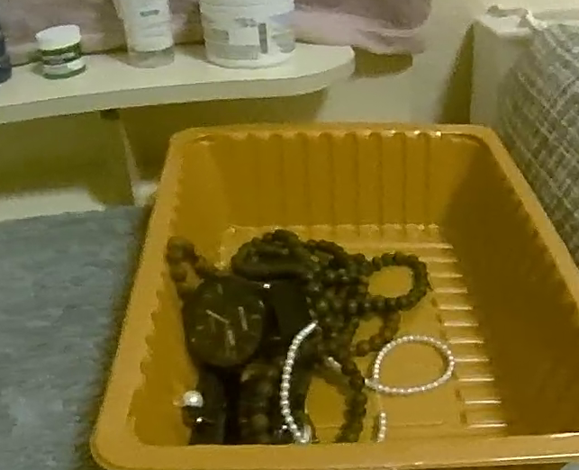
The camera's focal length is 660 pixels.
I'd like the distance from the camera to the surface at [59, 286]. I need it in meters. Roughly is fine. 0.38
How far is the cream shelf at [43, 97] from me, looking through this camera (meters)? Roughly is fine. 0.40
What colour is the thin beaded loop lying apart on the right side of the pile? It is white or silvery.
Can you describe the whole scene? An orange plastic tray with ridged sides holds a dark watch, a tangle of dark beaded strands and some pale beaded ones. Behind it is a cream shelf with a few containers and a pinkish cloth. Grey fabric lies to the left, and a grey patterned fabric item is at the right edge.
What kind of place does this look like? It looks like an indoor room in a home, with a pale shelf by the wall and fabric-covered surfaces nearby.
